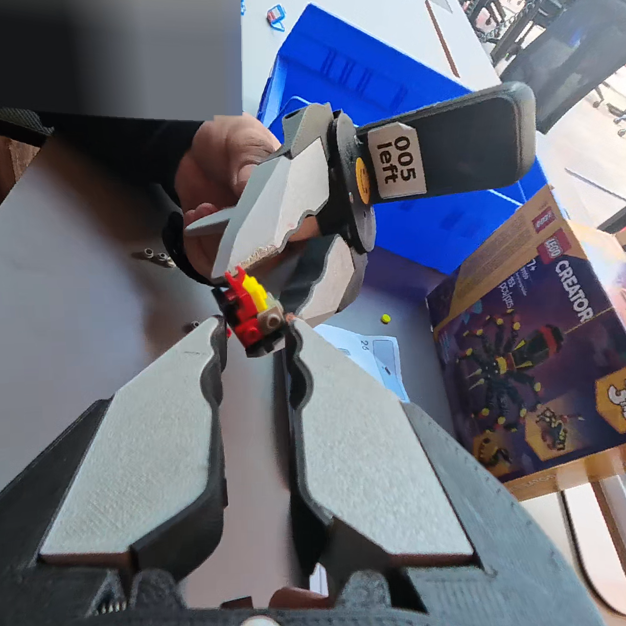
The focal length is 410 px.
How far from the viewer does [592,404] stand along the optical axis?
0.26 metres

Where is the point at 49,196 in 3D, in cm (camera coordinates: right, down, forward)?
(-20.2, -8.7, 30.0)

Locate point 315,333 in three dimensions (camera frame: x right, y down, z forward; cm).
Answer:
(0.0, 0.7, 12.3)

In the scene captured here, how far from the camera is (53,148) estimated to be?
33.0 centimetres

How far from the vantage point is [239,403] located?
273mm

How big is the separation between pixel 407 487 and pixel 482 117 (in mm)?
199

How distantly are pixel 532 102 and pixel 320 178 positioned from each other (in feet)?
0.34

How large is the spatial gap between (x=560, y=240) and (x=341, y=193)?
0.18 m

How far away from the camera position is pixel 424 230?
1.429 feet

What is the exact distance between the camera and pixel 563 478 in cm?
28.2

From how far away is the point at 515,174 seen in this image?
22.5 centimetres

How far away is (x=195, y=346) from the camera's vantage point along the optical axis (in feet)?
0.36

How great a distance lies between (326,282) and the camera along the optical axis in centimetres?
19.2

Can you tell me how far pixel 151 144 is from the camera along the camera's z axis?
1.007ft

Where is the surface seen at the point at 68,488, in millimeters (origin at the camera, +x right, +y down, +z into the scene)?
(-44, 31, 65)
